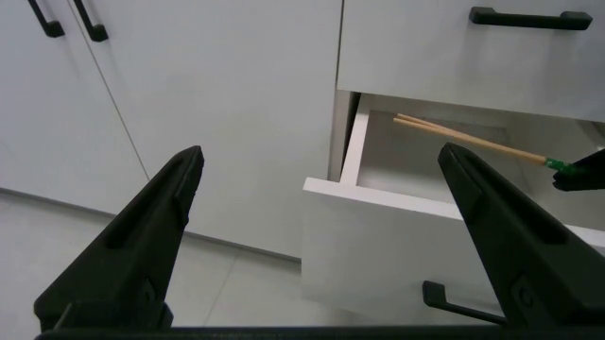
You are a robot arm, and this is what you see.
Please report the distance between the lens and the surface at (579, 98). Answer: 35.3 centimetres
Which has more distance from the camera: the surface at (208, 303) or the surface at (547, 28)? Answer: the surface at (208, 303)
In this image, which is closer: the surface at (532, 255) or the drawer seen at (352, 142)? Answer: the surface at (532, 255)
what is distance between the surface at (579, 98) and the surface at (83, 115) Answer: 77.4 centimetres
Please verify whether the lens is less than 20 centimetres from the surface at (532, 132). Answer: no
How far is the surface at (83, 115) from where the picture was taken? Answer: 58.2 centimetres
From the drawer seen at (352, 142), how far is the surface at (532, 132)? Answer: 37.3 centimetres
